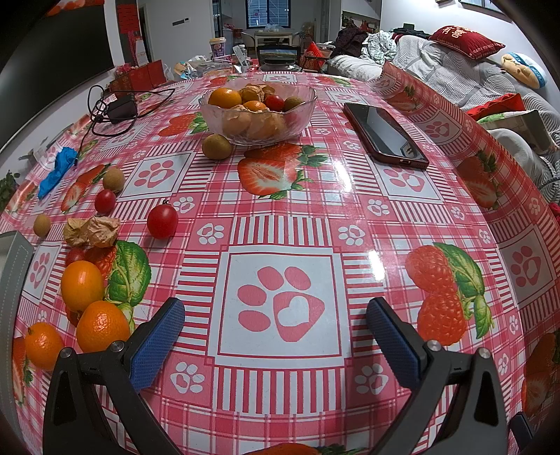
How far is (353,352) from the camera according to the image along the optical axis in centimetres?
9.7

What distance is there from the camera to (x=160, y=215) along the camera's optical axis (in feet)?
0.424

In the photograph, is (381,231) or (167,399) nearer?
(167,399)

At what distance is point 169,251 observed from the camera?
0.440 feet

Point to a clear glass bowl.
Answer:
(259, 116)

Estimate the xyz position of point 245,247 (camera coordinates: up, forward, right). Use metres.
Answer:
(-0.006, 0.135, -0.018)

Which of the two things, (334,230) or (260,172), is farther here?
(260,172)

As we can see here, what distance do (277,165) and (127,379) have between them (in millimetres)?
186

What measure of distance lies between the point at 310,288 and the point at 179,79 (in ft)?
3.494

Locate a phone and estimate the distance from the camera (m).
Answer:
(385, 131), 0.221 m

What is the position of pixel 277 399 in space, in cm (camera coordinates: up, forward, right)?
(-7.8, 8.4, 0.2)

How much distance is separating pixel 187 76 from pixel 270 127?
34.38 inches

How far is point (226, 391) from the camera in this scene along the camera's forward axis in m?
0.086

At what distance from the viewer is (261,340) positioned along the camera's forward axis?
10.2cm

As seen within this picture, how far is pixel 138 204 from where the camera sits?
0.163 meters

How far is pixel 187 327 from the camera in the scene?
4.14 inches

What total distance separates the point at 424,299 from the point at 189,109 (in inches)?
15.46

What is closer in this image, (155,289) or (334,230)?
(155,289)

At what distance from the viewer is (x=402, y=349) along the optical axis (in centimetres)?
6.7
